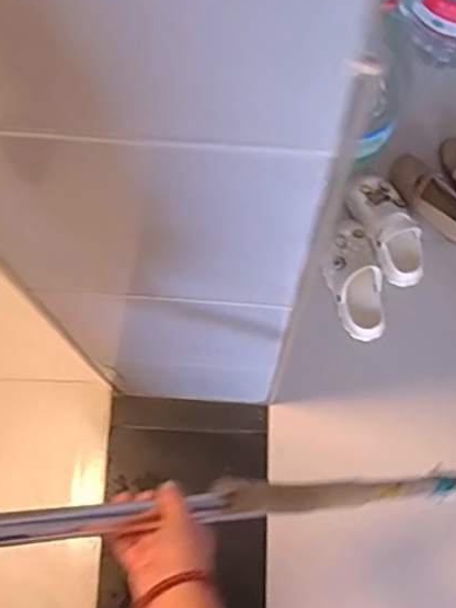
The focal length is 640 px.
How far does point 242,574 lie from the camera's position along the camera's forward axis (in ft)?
3.729

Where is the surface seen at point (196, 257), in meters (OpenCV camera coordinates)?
(-0.031, -0.044, 0.647)

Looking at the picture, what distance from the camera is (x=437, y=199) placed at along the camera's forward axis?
4.379 ft

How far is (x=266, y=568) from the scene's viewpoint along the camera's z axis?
3.782 feet

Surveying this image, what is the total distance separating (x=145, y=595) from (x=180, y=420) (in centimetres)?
78.7

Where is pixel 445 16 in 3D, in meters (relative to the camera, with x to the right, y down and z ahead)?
(0.439, -0.573, 1.341)

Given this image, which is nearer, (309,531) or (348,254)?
(309,531)

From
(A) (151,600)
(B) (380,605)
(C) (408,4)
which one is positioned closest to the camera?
(A) (151,600)

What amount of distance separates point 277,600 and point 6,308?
79.0 centimetres

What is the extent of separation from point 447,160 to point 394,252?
10.11 inches

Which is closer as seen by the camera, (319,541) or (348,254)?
(319,541)

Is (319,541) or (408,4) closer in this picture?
(319,541)

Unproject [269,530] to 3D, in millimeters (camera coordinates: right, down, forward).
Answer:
(77, 423, 1158)

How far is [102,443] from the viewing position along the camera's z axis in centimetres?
121.3

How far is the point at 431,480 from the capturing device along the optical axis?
83.8cm

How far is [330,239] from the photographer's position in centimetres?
126.8

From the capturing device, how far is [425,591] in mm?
1159

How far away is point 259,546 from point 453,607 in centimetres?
39.0

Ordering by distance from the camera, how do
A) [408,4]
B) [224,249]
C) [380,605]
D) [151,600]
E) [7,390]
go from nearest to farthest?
[151,600]
[224,249]
[380,605]
[7,390]
[408,4]

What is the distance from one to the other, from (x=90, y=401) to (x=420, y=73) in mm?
1016

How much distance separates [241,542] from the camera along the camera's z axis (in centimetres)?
114.0

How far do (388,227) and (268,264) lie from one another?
742 millimetres

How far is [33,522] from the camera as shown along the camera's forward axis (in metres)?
0.476
